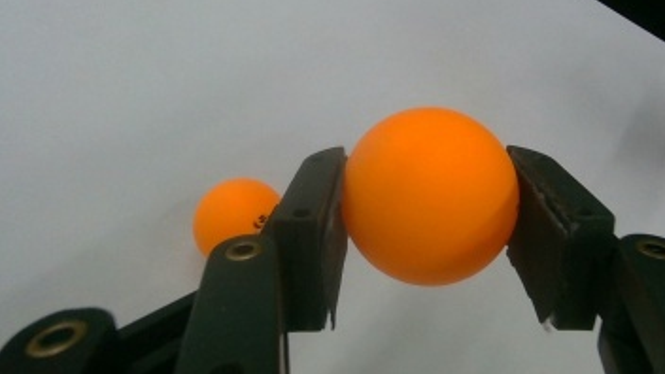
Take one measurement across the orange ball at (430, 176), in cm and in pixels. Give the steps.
Actual size ≈ 3.3 cm
Edge pixels: (430, 108), (430, 284)
Apparent size = 284 - 108 = 176 px
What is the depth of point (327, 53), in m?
0.29
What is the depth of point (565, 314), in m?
0.07
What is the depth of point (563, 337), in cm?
21.1
